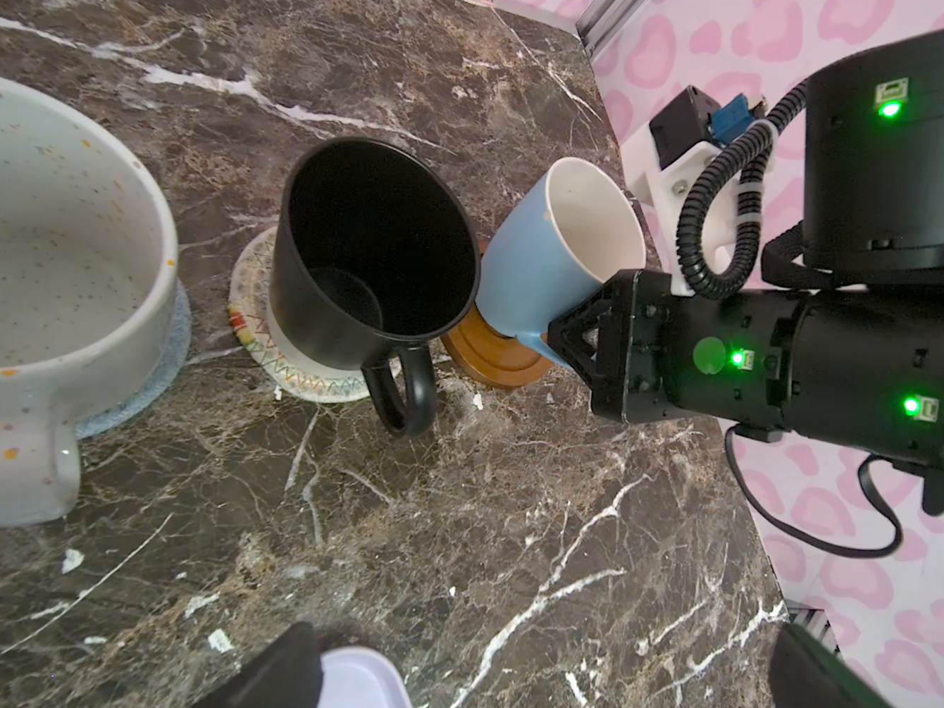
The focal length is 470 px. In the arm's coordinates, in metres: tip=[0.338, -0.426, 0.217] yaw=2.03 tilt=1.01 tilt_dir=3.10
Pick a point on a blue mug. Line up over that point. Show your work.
Blue mug: at (535, 258)
Going straight down, the gripper lands at: (289, 608)
Error right in the picture: about 0.079 m
Error up in the picture: about 0.176 m
Picture right, in the arm's axes = (cos(yaw), sin(yaw)) = (cos(2.03), sin(2.03)) = (-0.443, 0.896)
Picture up, in the arm's axes = (-sin(yaw), cos(yaw)) = (-0.896, -0.443)
Move = error right * picture right + error up * picture up = 0.079 * (-0.443, 0.896) + 0.176 * (-0.896, -0.443) = (-0.193, -0.007) m
Target = tip + move = (0.338, -0.426) + (-0.193, -0.007) = (0.145, -0.433) m
Distance to move = sqrt((-0.193)^2 + (-0.007)^2) = 0.193 m
Lined up before the move (within 0.02 m)? 0.193 >= 0.02, so no
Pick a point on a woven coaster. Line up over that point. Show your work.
Woven coaster: at (253, 297)
Going straight down, the gripper lands at: (289, 608)
Error right in the picture: about -0.046 m
Error up in the picture: about 0.149 m
Picture right, in the arm's axes = (cos(yaw), sin(yaw)) = (cos(2.03), sin(2.03)) = (-0.443, 0.896)
Picture up, in the arm's axes = (-sin(yaw), cos(yaw)) = (-0.896, -0.443)
Move = error right * picture right + error up * picture up = -0.046 * (-0.443, 0.896) + 0.149 * (-0.896, -0.443) = (-0.113, -0.107) m
Target = tip + move = (0.338, -0.426) + (-0.113, -0.107) = (0.225, -0.533) m
Distance to move = sqrt((-0.113)^2 + (-0.107)^2) = 0.156 m
Lined up before the move (within 0.02 m)? 0.156 >= 0.02, so no
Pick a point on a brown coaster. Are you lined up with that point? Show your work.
Brown coaster: at (489, 361)
Going straight down, the gripper lands at: (289, 608)
Error right in the picture: about 0.104 m
Error up in the picture: about 0.151 m
Picture right, in the arm's axes = (cos(yaw), sin(yaw)) = (cos(2.03), sin(2.03)) = (-0.443, 0.896)
Picture up, in the arm's axes = (-sin(yaw), cos(yaw)) = (-0.896, -0.443)
Move = error right * picture right + error up * picture up = 0.104 * (-0.443, 0.896) + 0.151 * (-0.896, -0.443) = (-0.181, 0.026) m
Target = tip + move = (0.338, -0.426) + (-0.181, 0.026) = (0.157, -0.400) m
Distance to move = sqrt((-0.181)^2 + 0.026^2) = 0.183 m
Lined up (within 0.02 m)? 0.183 >= 0.02, so no
